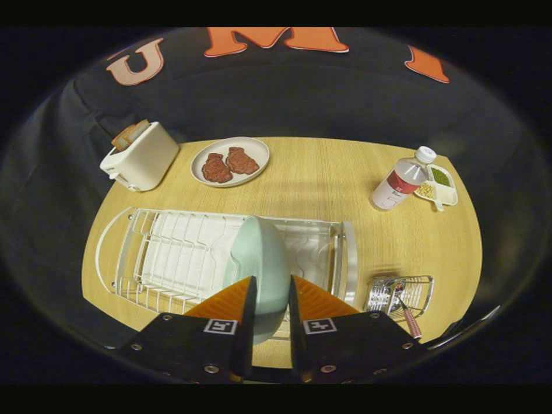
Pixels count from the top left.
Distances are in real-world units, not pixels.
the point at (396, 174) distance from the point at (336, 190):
0.15m
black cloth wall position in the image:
(295, 95)
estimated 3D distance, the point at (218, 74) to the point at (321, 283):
0.55m
